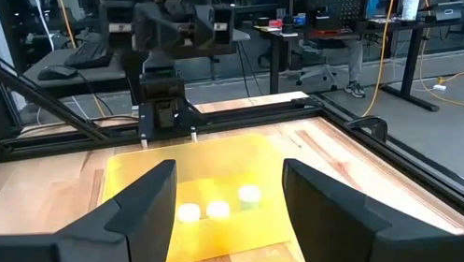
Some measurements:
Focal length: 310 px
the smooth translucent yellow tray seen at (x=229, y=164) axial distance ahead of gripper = 370 mm
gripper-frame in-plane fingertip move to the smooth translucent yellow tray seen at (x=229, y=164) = right 29 mm, down 202 mm
